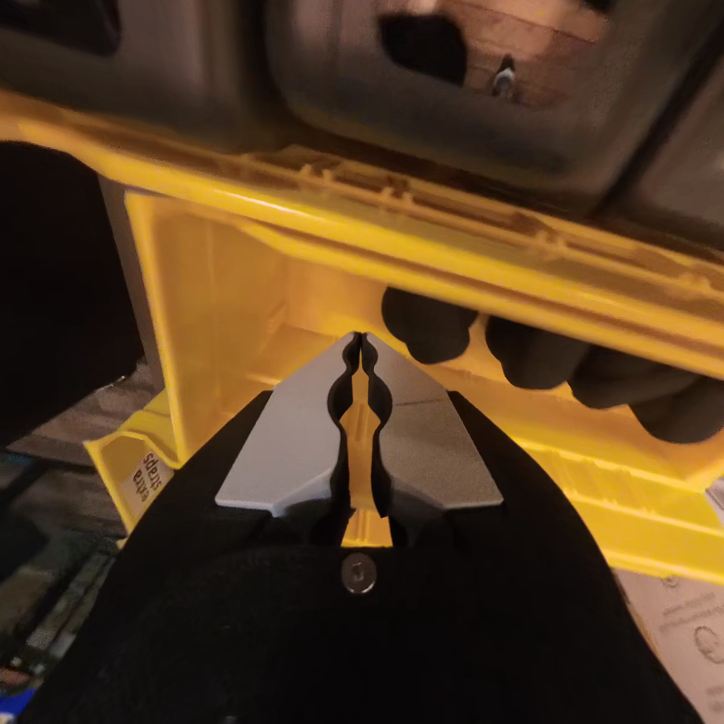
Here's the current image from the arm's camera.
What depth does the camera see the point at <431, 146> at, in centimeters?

5

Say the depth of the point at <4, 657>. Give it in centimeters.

160

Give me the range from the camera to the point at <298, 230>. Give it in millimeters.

68

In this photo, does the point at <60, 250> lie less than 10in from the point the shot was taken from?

Yes.

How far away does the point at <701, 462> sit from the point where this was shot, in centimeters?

18

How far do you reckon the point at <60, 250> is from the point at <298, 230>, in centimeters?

18

